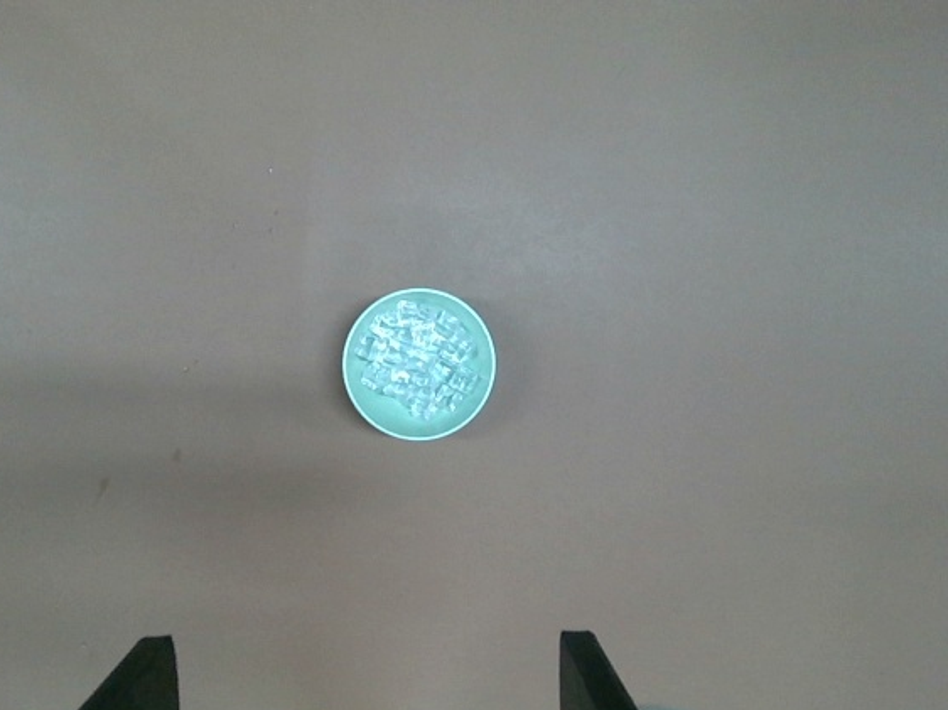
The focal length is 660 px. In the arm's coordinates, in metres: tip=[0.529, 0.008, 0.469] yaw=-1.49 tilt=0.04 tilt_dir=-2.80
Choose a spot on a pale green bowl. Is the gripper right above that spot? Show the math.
Pale green bowl: pixel (383, 412)
Going straight down, the gripper lands at: (390, 399)
Gap right in the image ≈ -0.006 m
Gap up in the image ≈ -0.011 m
Image right, in the arm's axes = (cos(yaw), sin(yaw)) = (cos(-1.49), sin(-1.49)) = (0.081, -0.997)
Image up, in the arm's axes = (-sin(yaw), cos(yaw)) = (0.997, 0.081)
Move = gap right × image right + gap up × image up = -0.006 × (0.081, -0.997) + (-0.011) × (0.997, 0.081) = (-0.011, 0.005) m
Goal = tip + move = (0.529, 0.008) + (-0.011, 0.005) = (0.518, 0.013) m
Distance to move = √((-0.011)² + 0.005²) = 0.012 m
Lined up (within 0.02 m)? 0.012 < 0.02, so yes
